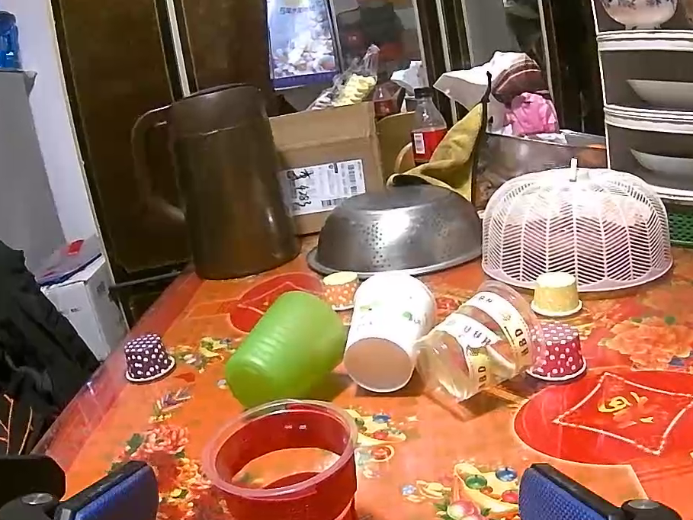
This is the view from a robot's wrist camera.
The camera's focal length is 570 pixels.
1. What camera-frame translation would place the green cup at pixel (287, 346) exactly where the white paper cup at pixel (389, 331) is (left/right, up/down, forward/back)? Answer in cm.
Right by 7.1 centimetres / up by 1.1 centimetres / back by 0.1 centimetres
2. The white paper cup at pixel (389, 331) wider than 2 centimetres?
Yes
